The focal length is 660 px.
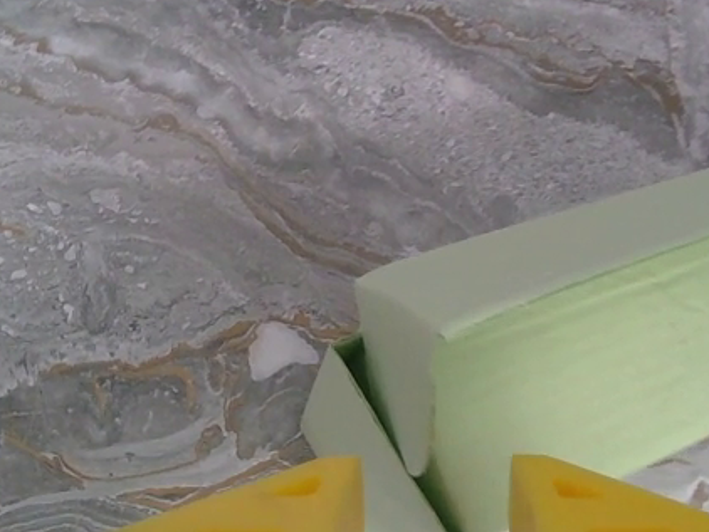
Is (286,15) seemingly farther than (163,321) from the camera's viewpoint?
Yes

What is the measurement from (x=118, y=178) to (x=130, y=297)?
42 millimetres

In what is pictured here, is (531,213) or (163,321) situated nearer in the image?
(163,321)

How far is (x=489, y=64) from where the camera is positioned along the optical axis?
0.878 feet

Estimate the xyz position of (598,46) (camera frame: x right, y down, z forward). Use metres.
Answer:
(0.108, -0.098, 0.279)

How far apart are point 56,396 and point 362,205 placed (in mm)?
113

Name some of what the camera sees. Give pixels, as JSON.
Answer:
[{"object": "box", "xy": [687, 329]}]

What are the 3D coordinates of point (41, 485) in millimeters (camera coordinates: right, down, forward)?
(-87, 61, 195)

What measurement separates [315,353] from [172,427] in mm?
48

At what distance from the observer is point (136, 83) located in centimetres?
24.3

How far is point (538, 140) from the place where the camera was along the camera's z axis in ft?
0.85

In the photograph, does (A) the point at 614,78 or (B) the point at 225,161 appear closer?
(B) the point at 225,161

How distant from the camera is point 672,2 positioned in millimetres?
296

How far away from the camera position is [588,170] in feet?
0.84

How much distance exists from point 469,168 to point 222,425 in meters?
0.13

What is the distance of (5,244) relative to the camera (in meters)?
0.22

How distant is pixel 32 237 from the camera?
219mm

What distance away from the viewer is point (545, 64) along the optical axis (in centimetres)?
27.2
